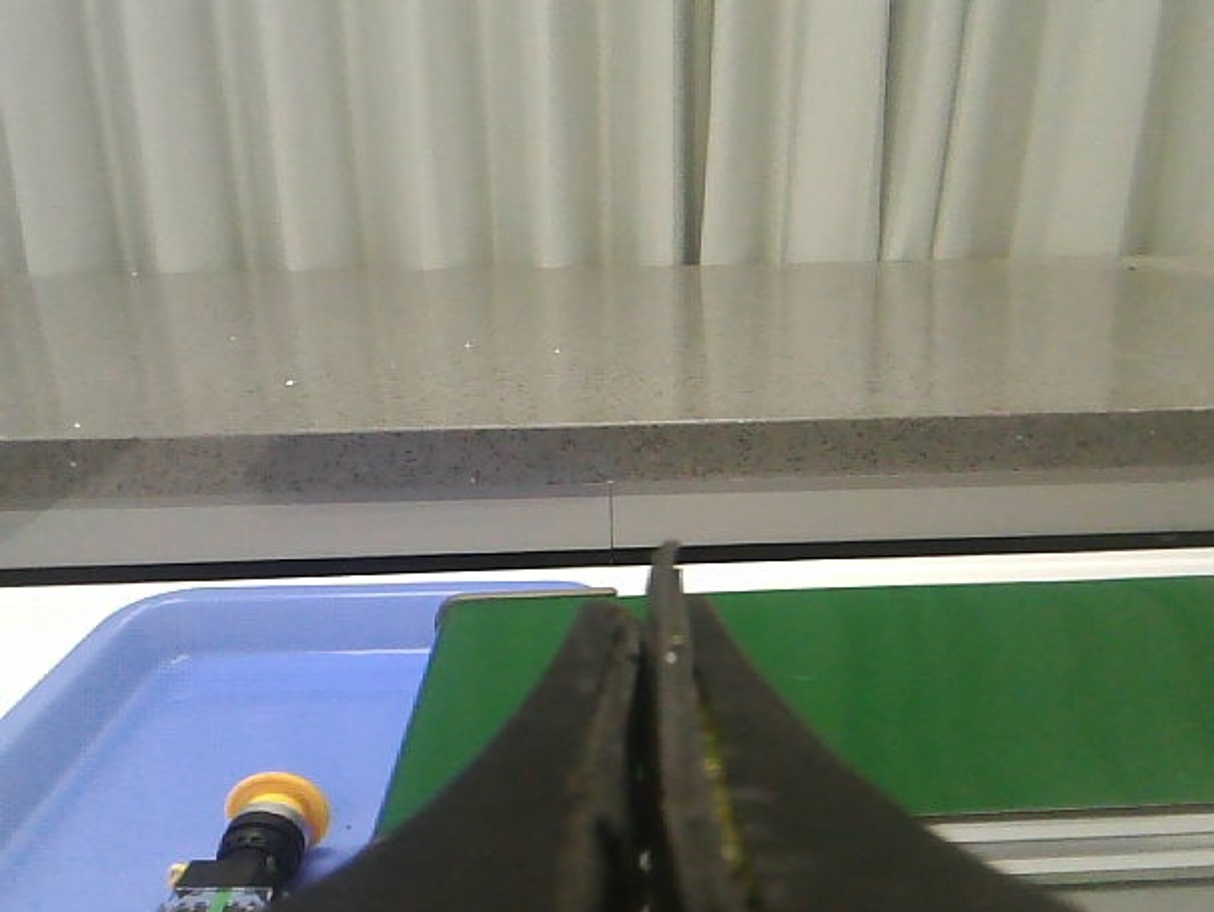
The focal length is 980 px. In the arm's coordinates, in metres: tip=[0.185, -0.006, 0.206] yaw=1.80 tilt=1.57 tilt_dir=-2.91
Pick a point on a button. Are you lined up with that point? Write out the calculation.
Button: pixel (263, 828)
Going straight down, the gripper lands: below the image
Gap right in the image: about -0.129 m
Gap up in the image: about 0.187 m
Image right, in the arm's axes = (cos(yaw), sin(yaw)) = (cos(1.80), sin(1.80)) = (-0.227, 0.974)
Image up, in the arm's axes = (-sin(yaw), cos(yaw)) = (-0.974, -0.227)
Move = gap right * image right + gap up * image up = -0.129 * (-0.227, 0.974) + 0.187 * (-0.974, -0.227) = (-0.153, -0.168) m
Target = tip + move = (0.185, -0.006) + (-0.153, -0.168) = (0.032, -0.174) m
Length of the move = sqrt((-0.153)^2 + (-0.168)^2) = 0.227 m
Lined up (within 0.02 m)? 0.227 >= 0.02, so no
